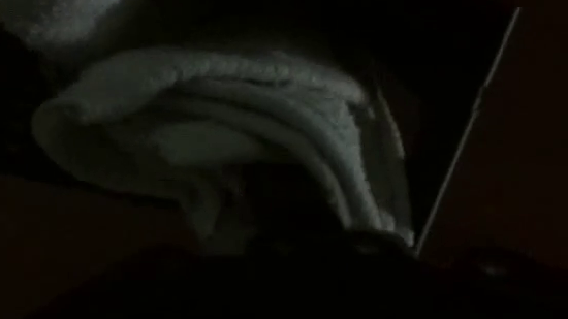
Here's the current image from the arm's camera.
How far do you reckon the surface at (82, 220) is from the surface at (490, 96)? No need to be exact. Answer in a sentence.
The 3D distance between the surface at (82, 220) and the surface at (490, 96) comes to 0.20 m.

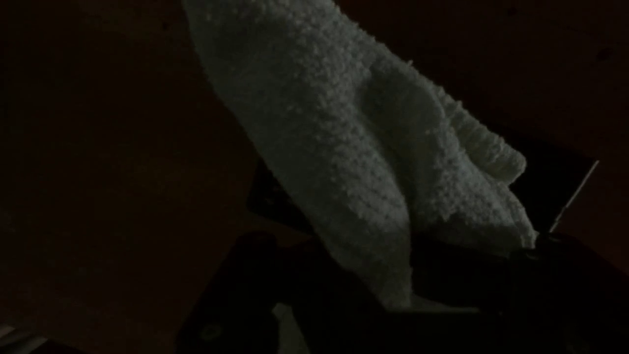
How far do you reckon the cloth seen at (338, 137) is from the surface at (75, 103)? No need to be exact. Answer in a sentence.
The 3D distance between the cloth seen at (338, 137) and the surface at (75, 103) comes to 0.31 m.

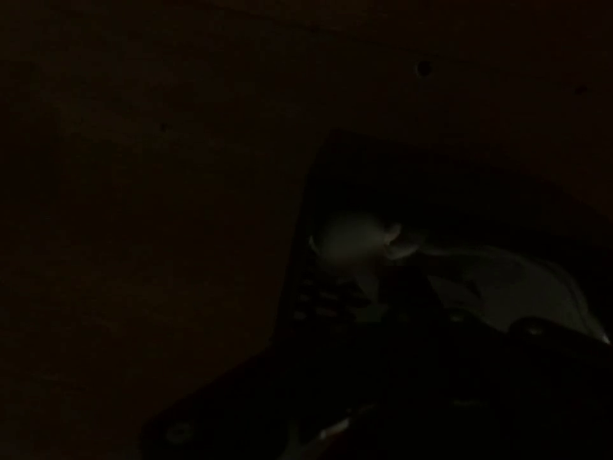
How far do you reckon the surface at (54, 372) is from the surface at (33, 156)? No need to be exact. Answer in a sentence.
The 3D distance between the surface at (54, 372) and the surface at (33, 156) comes to 0.18 m.

